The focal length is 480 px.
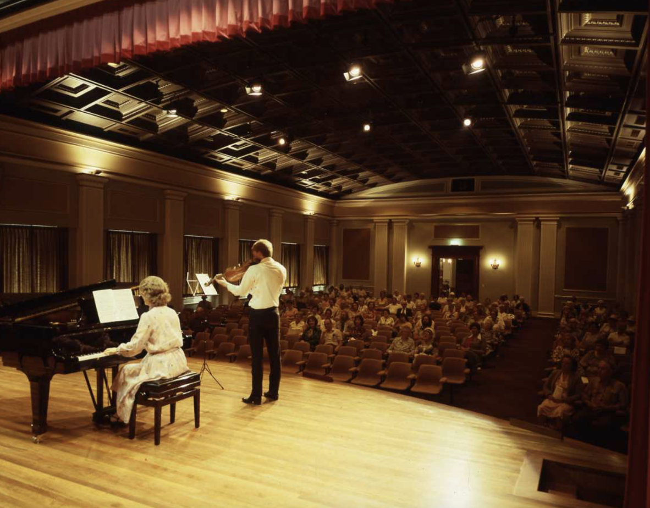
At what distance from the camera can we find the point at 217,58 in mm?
8227

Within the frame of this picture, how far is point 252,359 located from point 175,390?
101 cm

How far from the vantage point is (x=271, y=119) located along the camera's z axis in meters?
11.8

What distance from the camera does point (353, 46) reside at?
26.1 feet

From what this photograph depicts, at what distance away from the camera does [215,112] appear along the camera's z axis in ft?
37.0

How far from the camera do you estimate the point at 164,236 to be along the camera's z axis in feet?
41.6

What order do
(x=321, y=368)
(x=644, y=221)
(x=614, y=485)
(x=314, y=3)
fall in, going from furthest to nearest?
(x=321, y=368), (x=614, y=485), (x=314, y=3), (x=644, y=221)

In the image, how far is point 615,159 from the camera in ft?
43.5

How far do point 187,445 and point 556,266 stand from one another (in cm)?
1731

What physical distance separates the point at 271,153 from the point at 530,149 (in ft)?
26.4

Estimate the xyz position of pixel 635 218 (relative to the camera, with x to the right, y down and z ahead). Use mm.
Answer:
(9756, -1115, 15039)

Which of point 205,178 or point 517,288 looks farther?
point 517,288

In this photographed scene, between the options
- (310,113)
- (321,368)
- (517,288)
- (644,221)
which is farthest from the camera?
(517,288)

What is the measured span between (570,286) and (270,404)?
16.0m

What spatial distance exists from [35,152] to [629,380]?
438 inches

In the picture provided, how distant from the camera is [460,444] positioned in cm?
434

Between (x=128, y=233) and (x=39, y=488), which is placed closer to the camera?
(x=39, y=488)

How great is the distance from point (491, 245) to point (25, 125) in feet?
54.4

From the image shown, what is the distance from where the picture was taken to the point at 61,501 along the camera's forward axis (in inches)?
125

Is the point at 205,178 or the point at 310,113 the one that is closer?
the point at 310,113

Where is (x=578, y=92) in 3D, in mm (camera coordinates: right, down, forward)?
(4618, -2953, 8727)

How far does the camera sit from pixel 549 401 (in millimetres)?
6254

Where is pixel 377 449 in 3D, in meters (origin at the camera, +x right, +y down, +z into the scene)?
(0.46, 1.70, 4.16)
